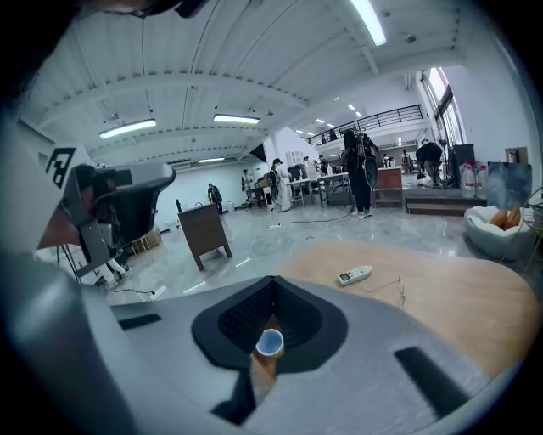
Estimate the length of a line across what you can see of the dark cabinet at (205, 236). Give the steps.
Real size ≈ 45.2 cm
Edges: (187, 243), (223, 231)
Apparent size = √((223 - 187)² + (243 - 231)²) = 38 px
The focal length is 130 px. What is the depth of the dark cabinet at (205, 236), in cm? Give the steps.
Depth = focal length × real size / apparent size = 130 × 45.2 / 38 = 154.6 cm
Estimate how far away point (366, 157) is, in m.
1.602
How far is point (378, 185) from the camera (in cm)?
201.6
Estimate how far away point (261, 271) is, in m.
1.225
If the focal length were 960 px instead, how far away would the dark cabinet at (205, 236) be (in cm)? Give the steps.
Depth = focal length × real size / apparent size = 960 × 45.2 / 38 = 1141.9 cm
